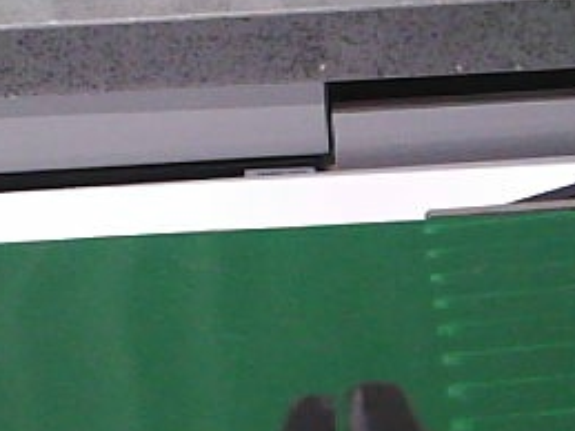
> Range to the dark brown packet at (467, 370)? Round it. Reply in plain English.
No dark brown packet in view, so I can't say.
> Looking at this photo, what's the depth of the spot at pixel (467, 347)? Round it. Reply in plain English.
32 cm from the camera.
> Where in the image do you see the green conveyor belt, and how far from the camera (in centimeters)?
(145, 361), 33 cm
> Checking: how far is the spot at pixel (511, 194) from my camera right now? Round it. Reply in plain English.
It's 55 cm away.
